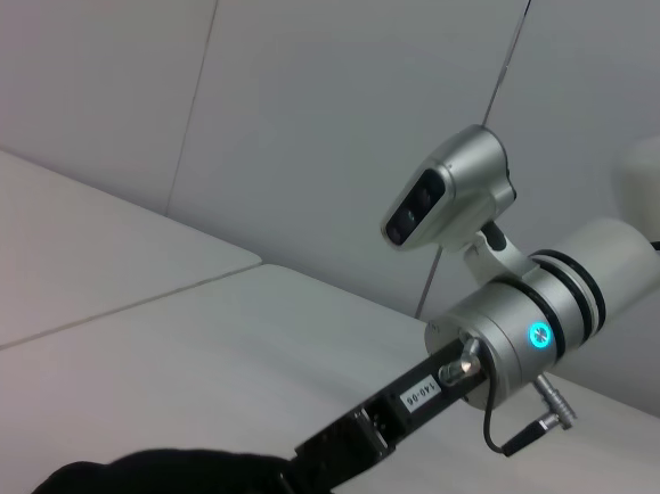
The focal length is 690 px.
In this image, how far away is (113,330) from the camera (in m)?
0.56

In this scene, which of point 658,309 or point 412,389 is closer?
point 412,389

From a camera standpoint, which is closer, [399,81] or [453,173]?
[453,173]

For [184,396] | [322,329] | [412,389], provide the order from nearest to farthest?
[412,389], [184,396], [322,329]

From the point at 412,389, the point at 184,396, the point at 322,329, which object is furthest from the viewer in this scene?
the point at 322,329

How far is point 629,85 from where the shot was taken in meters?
0.73

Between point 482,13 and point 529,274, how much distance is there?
448 millimetres

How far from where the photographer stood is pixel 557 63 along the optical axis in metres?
0.75

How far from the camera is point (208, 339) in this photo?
59.8 centimetres

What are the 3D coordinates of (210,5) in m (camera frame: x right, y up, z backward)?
(-0.149, 0.303, -0.871)

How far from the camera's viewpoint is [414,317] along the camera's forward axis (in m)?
0.85

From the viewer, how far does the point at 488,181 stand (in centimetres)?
42.0

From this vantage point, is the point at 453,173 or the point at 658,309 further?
the point at 658,309

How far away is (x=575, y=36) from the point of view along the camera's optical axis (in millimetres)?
737

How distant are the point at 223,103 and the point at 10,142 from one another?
34.5 centimetres

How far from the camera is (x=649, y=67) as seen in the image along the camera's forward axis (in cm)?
72.0

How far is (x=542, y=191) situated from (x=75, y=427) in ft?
1.81

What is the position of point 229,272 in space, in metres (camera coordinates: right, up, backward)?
(-0.115, -0.029, -0.793)

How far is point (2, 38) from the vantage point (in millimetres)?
976

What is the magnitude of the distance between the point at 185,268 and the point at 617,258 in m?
0.48

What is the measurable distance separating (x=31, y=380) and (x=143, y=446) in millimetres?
95

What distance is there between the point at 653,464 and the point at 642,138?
32.8cm

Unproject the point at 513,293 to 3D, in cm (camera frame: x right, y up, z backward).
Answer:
(10.6, -2.7, -40.2)
